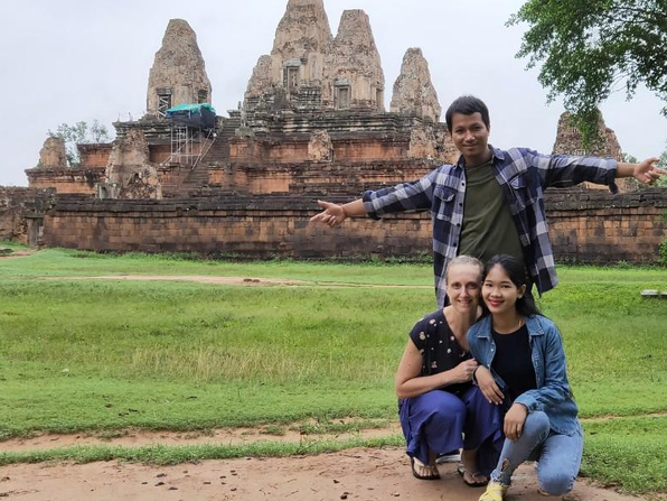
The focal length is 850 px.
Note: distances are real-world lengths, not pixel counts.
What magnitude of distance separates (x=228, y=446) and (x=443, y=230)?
6.79 ft

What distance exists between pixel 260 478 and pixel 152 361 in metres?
4.95

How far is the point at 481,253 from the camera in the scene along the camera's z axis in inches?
185

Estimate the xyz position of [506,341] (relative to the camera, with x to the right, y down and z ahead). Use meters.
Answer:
(0.91, 0.48, 4.43)

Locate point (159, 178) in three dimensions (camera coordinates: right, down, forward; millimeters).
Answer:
(-6998, -2882, 34152)

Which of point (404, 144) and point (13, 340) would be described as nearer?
point (13, 340)

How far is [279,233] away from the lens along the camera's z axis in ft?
79.1

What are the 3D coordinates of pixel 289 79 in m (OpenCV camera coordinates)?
(-2.10, -8.15, 40.27)

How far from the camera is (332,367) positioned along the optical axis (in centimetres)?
927

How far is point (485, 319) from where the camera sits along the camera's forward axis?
4483 millimetres

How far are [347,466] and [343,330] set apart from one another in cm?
644

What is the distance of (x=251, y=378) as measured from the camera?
8771mm

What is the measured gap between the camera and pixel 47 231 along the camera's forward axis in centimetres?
2585

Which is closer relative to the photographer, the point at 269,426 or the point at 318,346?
the point at 269,426

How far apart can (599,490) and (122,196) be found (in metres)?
28.0

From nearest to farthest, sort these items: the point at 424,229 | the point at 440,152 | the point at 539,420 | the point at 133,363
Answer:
the point at 539,420 < the point at 133,363 < the point at 424,229 < the point at 440,152

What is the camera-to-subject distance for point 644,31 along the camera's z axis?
41.2 ft

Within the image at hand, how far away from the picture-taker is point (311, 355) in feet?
32.4

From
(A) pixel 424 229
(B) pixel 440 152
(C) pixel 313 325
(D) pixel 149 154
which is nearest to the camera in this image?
(C) pixel 313 325

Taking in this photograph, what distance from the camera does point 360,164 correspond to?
30.1 meters

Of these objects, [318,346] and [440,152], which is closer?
[318,346]

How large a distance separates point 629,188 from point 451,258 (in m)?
25.0

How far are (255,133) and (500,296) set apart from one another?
32395mm
